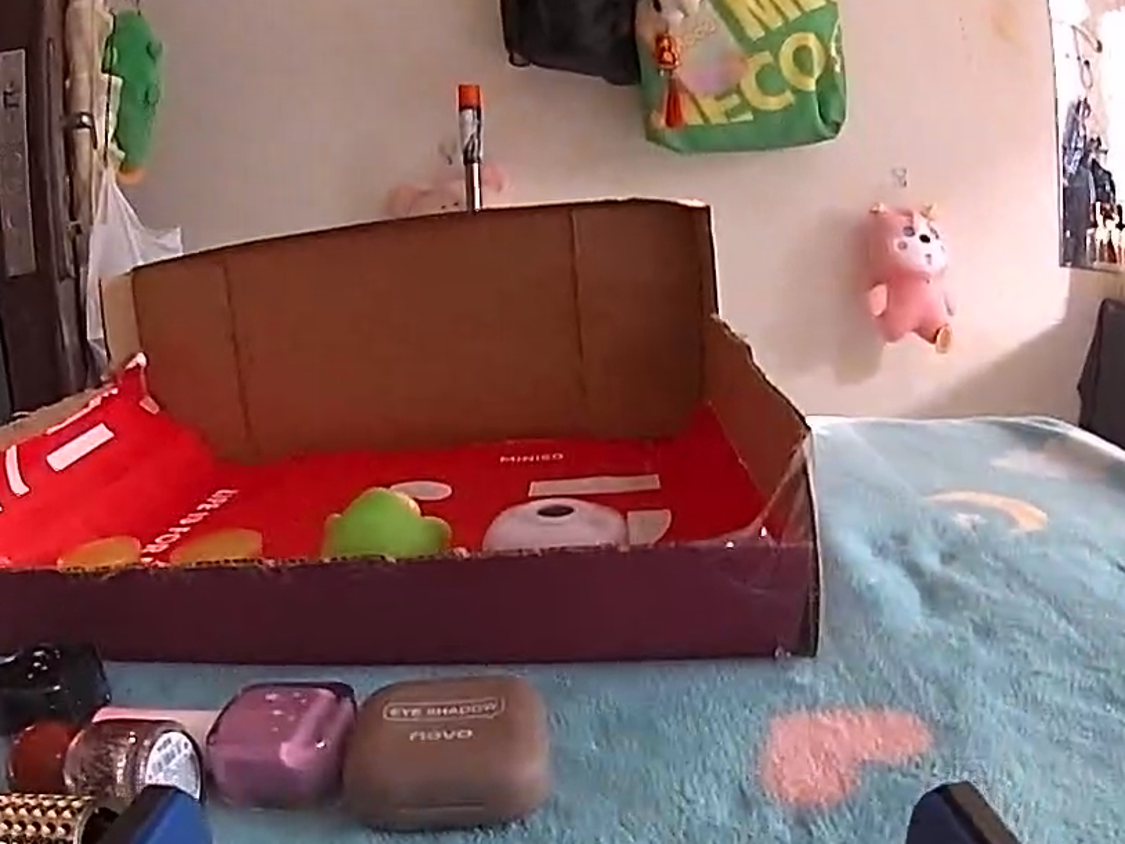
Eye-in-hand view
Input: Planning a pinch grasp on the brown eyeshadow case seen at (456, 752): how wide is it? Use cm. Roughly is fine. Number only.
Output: 5
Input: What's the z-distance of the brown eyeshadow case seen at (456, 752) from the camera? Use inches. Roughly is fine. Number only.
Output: 7
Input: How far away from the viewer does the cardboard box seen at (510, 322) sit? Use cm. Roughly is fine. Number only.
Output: 46
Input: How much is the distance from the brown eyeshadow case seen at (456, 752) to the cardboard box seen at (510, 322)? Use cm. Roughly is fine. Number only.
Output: 33
